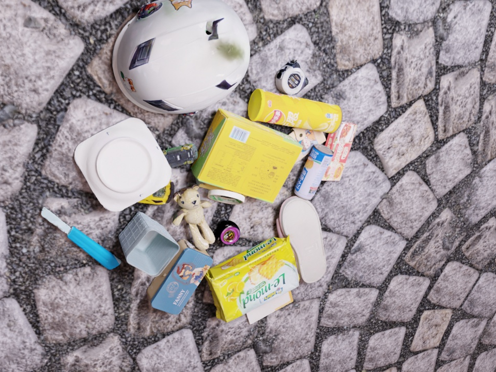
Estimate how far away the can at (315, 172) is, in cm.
118.0
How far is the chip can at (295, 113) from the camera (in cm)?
108.4
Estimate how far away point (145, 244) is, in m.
0.990
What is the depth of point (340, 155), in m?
1.195
